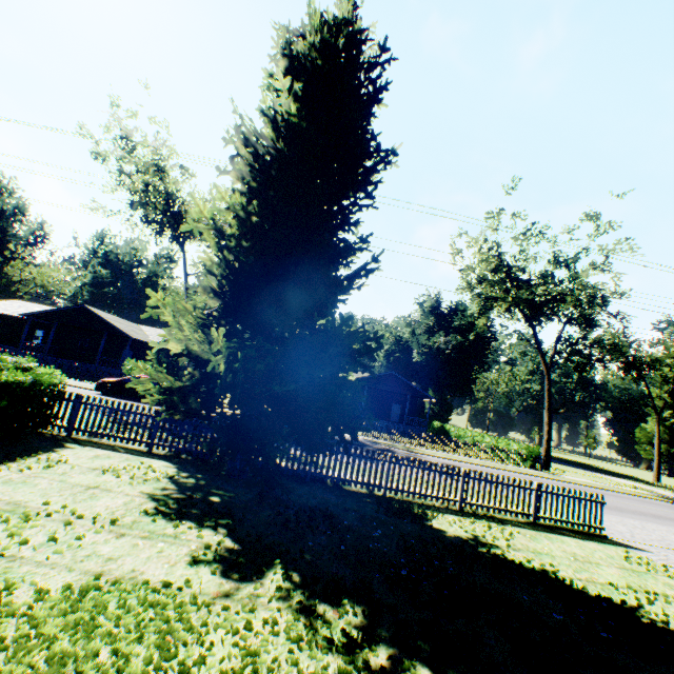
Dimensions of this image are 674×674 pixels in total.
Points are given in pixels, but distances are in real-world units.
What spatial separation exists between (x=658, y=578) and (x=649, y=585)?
3.03 feet

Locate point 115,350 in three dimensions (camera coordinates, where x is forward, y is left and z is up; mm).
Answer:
(38531, 25346, -1505)

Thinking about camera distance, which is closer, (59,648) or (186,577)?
(59,648)

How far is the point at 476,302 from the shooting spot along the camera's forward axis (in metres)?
35.0

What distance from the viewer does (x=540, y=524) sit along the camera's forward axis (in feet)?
35.9

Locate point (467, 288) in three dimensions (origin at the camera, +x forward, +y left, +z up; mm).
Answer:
(37625, -14521, 5467)

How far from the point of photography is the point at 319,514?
315 inches

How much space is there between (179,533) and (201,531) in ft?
1.23

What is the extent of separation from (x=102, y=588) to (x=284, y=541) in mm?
2959

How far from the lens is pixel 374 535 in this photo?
7383 mm

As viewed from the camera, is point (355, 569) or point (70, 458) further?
point (70, 458)

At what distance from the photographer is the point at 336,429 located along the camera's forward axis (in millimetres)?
8797

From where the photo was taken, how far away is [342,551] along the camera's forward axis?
20.8 feet

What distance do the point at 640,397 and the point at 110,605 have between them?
102367 mm

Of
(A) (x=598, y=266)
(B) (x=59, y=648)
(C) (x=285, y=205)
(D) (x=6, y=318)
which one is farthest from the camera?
(D) (x=6, y=318)

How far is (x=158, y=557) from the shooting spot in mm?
4953

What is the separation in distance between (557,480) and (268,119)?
27.7m

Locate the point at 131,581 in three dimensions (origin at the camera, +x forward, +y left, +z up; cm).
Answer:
(430, 263, -313)

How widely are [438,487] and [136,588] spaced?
30.1ft

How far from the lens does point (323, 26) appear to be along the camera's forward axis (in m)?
11.6

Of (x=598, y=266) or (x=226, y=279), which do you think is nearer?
(x=226, y=279)

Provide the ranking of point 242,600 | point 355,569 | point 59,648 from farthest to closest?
point 355,569, point 242,600, point 59,648

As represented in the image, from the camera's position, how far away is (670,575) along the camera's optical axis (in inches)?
339
